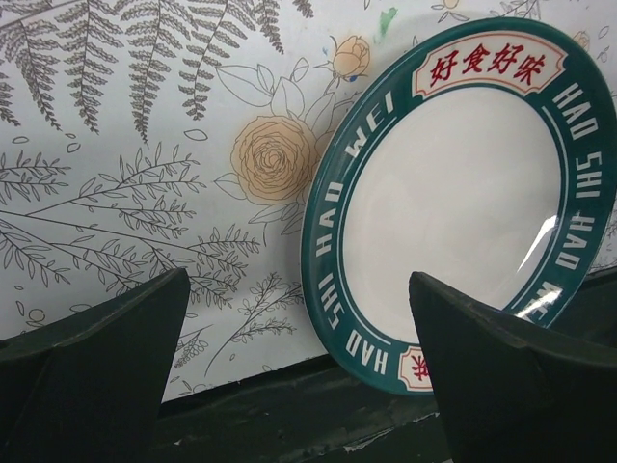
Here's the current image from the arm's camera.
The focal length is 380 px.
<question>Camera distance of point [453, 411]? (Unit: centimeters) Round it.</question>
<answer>Approximately 11 centimeters</answer>
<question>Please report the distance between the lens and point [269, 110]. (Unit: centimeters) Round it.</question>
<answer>Approximately 16 centimeters</answer>
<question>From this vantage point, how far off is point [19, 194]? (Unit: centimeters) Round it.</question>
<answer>Approximately 14 centimeters</answer>
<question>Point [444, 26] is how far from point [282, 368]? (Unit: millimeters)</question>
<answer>Approximately 196 millimeters</answer>
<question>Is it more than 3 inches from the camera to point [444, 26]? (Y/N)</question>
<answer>Y</answer>
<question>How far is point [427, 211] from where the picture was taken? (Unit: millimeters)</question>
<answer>Approximately 208 millimeters</answer>
